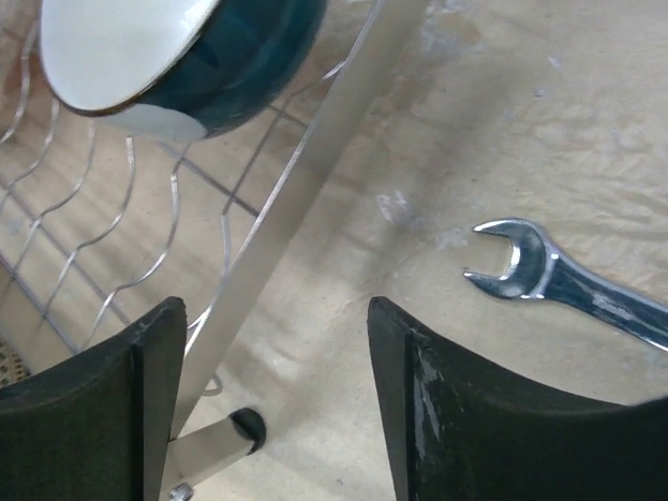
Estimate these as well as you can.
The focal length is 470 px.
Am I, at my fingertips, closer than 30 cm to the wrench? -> Yes.
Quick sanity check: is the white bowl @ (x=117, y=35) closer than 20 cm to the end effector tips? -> Yes.
